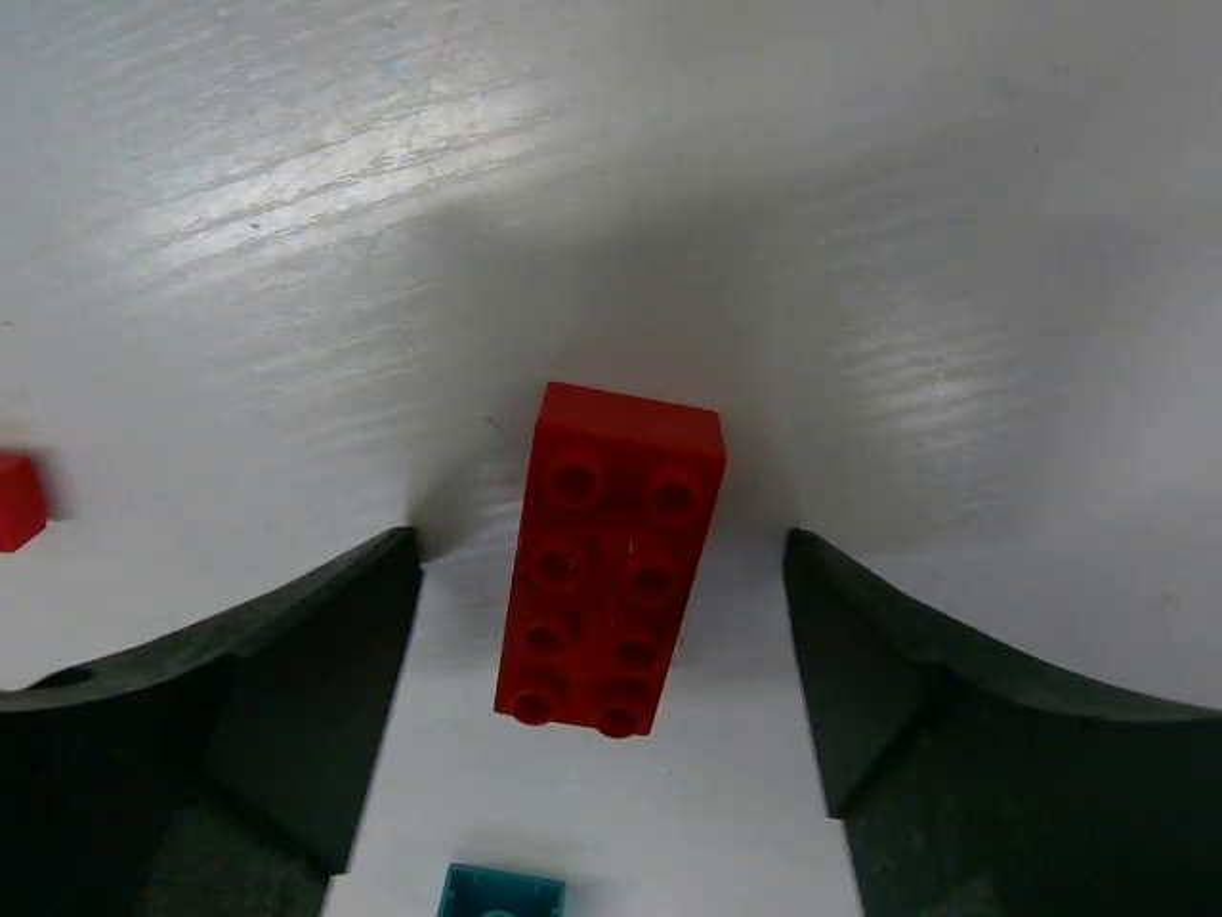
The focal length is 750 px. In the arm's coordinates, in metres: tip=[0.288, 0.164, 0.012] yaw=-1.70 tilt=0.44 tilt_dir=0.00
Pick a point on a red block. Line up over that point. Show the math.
Red block: at (625, 469)
Spot straight below the gripper: (598, 549)
Offset right in the picture ≈ 0.007 m
Offset up in the picture ≈ 0.027 m
Picture right, in the arm's axes = (cos(yaw), sin(yaw)) = (cos(-1.70), sin(-1.70)) = (-0.129, -0.992)
Picture up, in the arm's axes = (-sin(yaw), cos(yaw)) = (0.992, -0.129)
Move = offset right × picture right + offset up × picture up = 0.007 × (-0.129, -0.992) + 0.027 × (0.992, -0.129) = (0.026, -0.010) m
Goal = tip + move = (0.288, 0.164) + (0.026, -0.010) = (0.314, 0.154) m
Distance to move = √(0.026² + (-0.010)²) = 0.028 m
Lined up before moving (within 0.02 m)? 0.028 ≥ 0.02, so no
